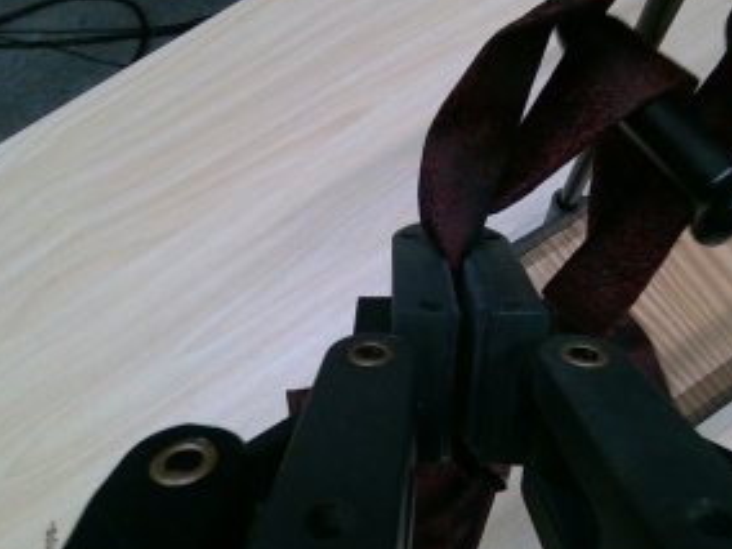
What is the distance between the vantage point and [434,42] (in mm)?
312

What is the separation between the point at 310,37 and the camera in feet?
1.08

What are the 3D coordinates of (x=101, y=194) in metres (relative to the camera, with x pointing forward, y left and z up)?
(0.315, 0.144, 0.044)

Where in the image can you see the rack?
(707, 176)

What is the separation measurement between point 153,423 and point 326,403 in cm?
22.8

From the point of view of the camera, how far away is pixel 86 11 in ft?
3.93

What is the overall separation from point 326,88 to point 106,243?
0.14 metres

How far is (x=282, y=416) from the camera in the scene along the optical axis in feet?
0.85

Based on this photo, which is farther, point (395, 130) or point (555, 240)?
point (395, 130)

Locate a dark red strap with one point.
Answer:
(480, 143)

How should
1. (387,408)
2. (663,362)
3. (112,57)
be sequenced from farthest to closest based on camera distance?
(112,57) → (663,362) → (387,408)

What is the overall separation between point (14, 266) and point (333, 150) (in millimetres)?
181

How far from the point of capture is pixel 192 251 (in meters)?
0.29

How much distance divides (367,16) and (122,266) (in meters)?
0.20

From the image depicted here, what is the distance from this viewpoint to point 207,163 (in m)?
0.31

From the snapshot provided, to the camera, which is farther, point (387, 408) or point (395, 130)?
point (395, 130)

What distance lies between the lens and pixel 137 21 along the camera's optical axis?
116.7 centimetres

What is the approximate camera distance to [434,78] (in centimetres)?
30.4

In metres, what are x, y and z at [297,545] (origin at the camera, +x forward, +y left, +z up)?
(0.049, 0.006, -0.024)
